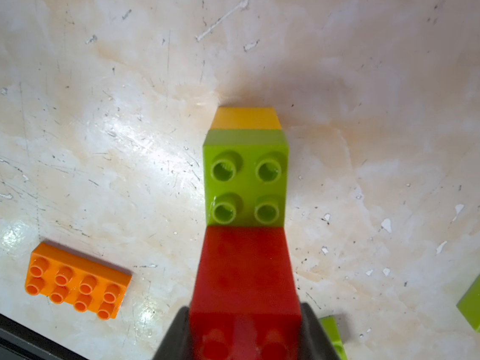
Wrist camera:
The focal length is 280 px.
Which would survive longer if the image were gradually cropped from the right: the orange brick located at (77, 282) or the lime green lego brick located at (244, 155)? the orange brick
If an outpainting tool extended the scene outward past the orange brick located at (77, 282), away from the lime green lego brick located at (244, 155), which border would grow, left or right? left
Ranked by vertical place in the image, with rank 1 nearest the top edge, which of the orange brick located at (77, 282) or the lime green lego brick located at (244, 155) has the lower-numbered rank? the lime green lego brick
